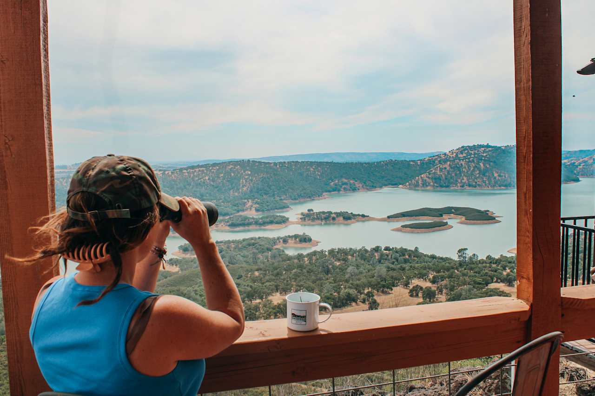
Prompt: Can you tell how far the binoculars is from the camera?
1) 1.05 m 2) 1.60 m 3) 0.46 m 4) 0.69 m
Response: 1

Prompt: Which has the larger distance to the camera, the white enamel mug or the camouflage baseball cap?
1) the white enamel mug 2) the camouflage baseball cap
Response: 1

Prompt: Length of the straight line joining the white enamel mug @ (305, 311) and the binoculars @ (178, 213)?
1) 0.17 m 2) 0.30 m 3) 0.52 m
Response: 3

